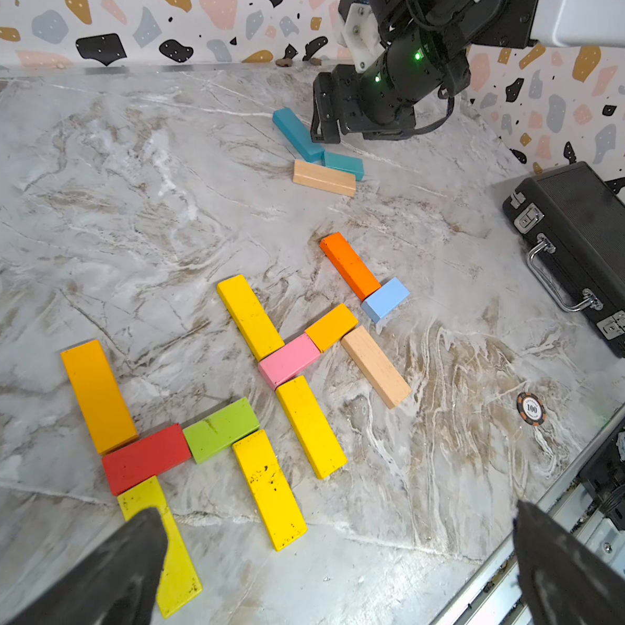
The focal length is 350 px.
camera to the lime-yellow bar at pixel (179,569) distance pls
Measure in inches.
Roughly 10.3 inches from the viewpoint.

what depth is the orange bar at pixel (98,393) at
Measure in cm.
It's 29.5 centimeters away.

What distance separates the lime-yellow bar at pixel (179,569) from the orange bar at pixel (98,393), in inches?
Around 5.8 inches.

